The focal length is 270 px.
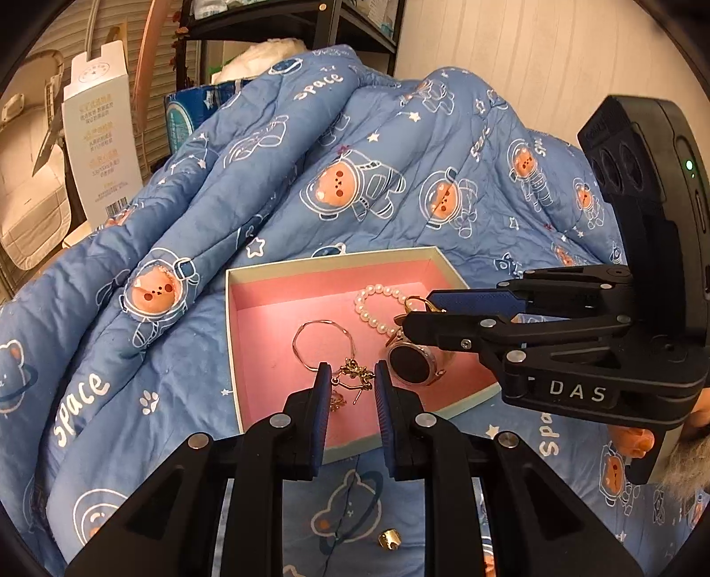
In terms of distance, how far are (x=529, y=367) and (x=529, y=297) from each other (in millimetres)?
79

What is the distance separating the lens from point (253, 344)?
213mm

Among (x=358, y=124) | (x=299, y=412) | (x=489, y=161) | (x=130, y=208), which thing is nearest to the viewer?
(x=299, y=412)

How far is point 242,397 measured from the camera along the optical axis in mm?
150

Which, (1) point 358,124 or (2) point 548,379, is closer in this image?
(2) point 548,379

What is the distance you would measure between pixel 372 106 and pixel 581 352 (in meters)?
0.359

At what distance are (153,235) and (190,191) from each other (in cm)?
7.4

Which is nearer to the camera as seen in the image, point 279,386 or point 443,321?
point 443,321

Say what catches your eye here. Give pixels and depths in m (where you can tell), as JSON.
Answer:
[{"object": "gold ring", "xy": [389, 539]}, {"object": "thin hoop bracelet", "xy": [322, 344]}, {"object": "watch", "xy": [411, 362], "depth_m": 0.200}, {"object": "pink-lined box", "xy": [275, 306], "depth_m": 0.244}, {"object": "quilt", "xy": [355, 178], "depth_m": 0.260}, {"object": "white carton", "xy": [100, 142]}]

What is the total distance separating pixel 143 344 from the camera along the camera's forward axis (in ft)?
0.530

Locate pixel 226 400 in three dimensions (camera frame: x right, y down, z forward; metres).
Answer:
(-0.093, 0.074, 0.173)

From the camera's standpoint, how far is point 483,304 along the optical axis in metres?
0.142

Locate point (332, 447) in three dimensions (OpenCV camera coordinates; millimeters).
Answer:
(-12, 77, 125)

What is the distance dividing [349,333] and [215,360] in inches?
4.56

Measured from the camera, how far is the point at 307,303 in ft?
0.828

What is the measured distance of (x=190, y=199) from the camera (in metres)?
0.241

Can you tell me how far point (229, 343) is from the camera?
15.5cm

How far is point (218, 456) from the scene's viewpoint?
0.214 ft
